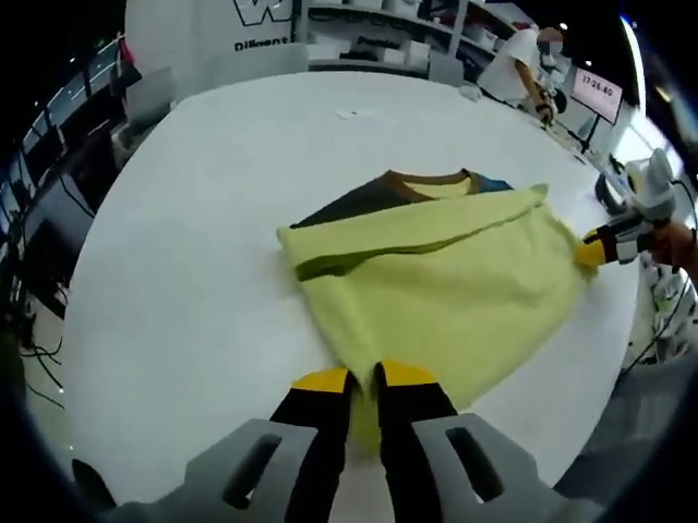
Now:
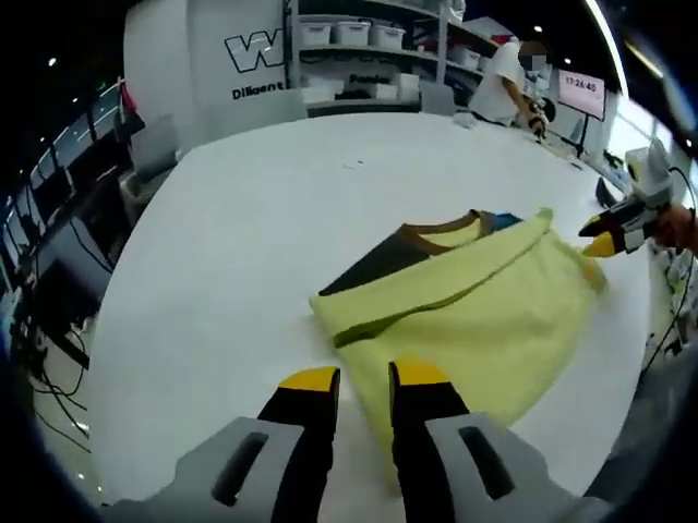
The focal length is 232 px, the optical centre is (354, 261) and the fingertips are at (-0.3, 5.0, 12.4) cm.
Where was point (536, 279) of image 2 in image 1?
[522, 247]
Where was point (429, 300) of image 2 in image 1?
[404, 243]
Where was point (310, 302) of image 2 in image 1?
[277, 233]
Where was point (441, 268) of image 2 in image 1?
[422, 215]
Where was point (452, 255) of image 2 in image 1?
[435, 204]
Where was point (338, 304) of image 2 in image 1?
[306, 236]
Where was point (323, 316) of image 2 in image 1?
[289, 246]
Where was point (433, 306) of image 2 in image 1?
[408, 251]
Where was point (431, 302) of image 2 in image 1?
[406, 245]
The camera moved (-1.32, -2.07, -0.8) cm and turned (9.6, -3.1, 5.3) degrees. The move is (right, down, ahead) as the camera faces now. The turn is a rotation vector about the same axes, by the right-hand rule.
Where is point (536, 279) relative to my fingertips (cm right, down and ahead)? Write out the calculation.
In image 1: (522, 247)
Lens distortion: too large to triangulate
Depth ≈ 20.7 cm
Right of the camera ≈ 21.1 cm
Down from the camera ≈ 2.1 cm
From the fingertips = (right, down, depth) - fingertips = (21.1, 2.1, 20.7) - (-0.3, 5.0, 12.4) = (21.4, -2.9, 8.3) cm
Would the fingertips close on that exact spot? no
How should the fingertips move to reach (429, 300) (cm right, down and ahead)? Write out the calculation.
In image 1: (404, 243)
Lens distortion: too large to triangulate
Depth ≈ 19.1 cm
Right of the camera ≈ 6.5 cm
Down from the camera ≈ 3.4 cm
From the fingertips = (right, down, depth) - fingertips = (6.5, 3.4, 19.1) - (-0.3, 5.0, 12.4) = (6.8, -1.6, 6.7) cm
Would the fingertips close on that exact spot? no
